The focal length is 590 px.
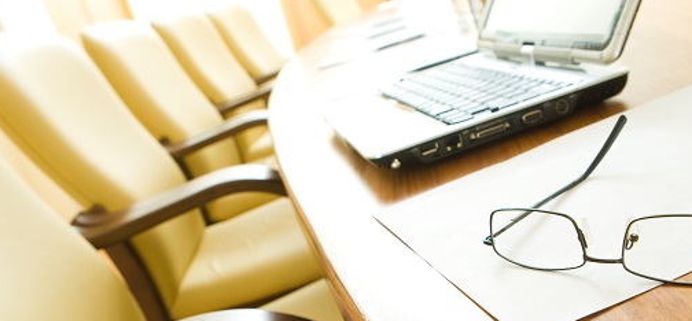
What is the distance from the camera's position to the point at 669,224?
1.27ft

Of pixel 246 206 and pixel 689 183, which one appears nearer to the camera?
pixel 689 183

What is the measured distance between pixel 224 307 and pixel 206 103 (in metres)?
1.03

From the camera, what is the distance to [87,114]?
3.88 ft

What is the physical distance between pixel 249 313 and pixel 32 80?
687 mm

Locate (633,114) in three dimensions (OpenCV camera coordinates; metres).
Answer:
(0.30, -0.05, 0.60)

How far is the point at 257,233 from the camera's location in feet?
4.26

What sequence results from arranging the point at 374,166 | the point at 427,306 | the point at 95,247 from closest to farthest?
1. the point at 427,306
2. the point at 374,166
3. the point at 95,247

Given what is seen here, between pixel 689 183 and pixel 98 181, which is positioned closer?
pixel 689 183

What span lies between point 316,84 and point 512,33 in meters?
0.50

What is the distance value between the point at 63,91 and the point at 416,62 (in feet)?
2.23

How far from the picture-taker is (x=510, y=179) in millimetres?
537

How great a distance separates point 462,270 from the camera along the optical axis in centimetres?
41

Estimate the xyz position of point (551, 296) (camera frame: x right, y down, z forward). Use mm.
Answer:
(127, 84, 356)

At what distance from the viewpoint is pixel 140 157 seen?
1.27 m

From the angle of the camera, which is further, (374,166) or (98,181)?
(98,181)

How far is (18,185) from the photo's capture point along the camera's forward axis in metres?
0.85

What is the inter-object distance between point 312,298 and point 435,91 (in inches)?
17.2

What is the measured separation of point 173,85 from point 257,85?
98 cm

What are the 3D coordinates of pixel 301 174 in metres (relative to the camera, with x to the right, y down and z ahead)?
(-0.06, 0.02, 0.74)

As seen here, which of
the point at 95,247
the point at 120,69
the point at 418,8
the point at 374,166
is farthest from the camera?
the point at 418,8

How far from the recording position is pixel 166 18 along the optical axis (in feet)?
7.41

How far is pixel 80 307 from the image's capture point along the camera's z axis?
2.66 ft
